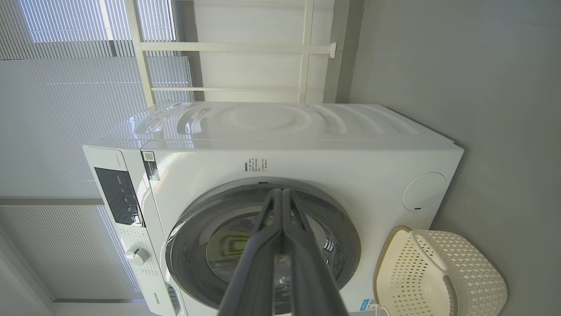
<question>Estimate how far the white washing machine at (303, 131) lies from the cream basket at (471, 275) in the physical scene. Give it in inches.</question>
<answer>16.4 inches</answer>
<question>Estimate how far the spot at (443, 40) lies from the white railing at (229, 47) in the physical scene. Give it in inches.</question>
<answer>31.1 inches</answer>
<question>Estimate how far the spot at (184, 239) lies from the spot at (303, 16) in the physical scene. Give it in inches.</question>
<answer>41.7 inches</answer>
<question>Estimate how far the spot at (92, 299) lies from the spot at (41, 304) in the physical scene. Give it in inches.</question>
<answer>16.4 inches</answer>
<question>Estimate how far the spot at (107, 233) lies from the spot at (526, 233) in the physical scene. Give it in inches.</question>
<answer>87.0 inches</answer>
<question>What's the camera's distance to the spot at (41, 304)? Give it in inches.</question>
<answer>73.0 inches</answer>
